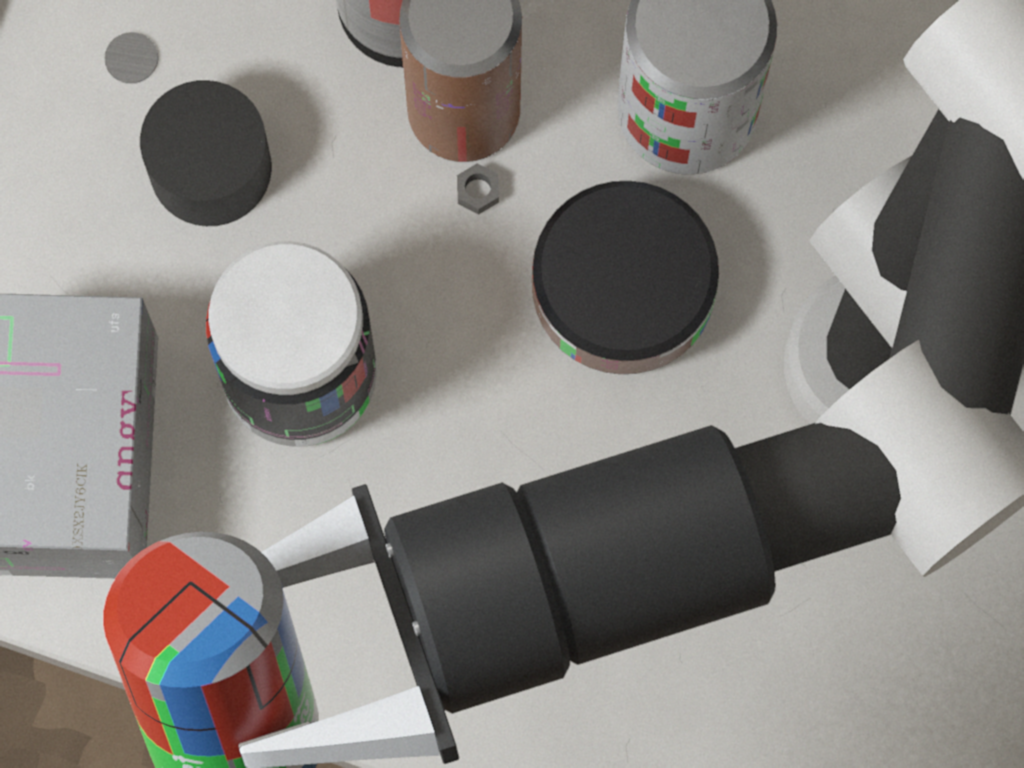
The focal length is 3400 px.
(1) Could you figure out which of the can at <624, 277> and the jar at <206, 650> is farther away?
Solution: The can
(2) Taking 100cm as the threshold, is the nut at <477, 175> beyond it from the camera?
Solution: Yep
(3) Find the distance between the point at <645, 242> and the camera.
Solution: About 155cm
